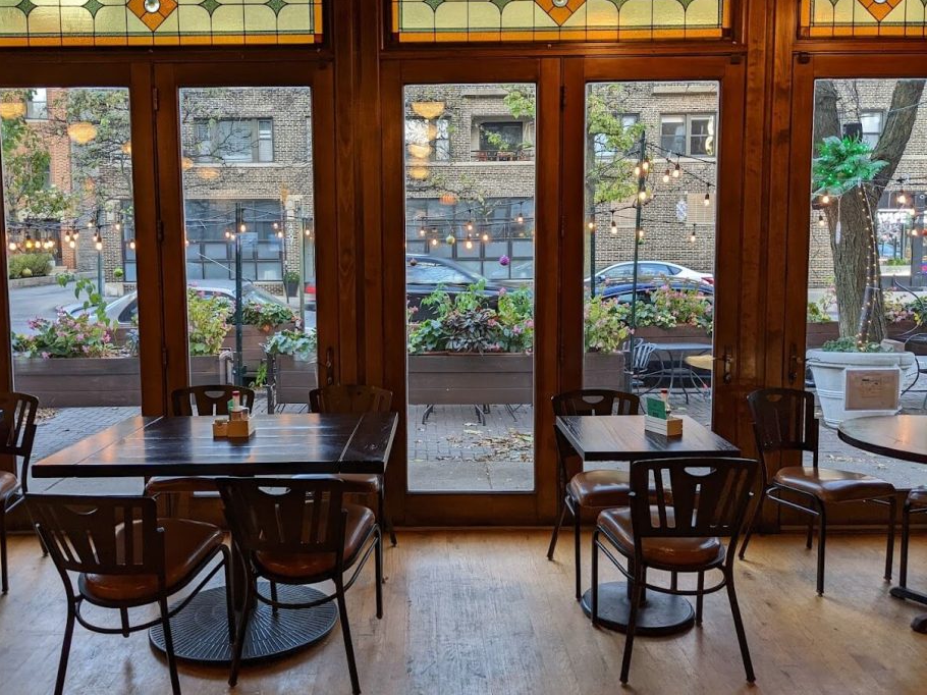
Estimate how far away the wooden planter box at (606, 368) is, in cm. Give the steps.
Endpoints: (582, 371), (625, 371)
Real size ≈ 23.7 cm
Size in the image = 625 - 582 = 43 px
Focal length ≈ 750 px
Distance from the camera = focal length × real size / size in the image = 750 × 23.7 / 43 = 413.4 cm
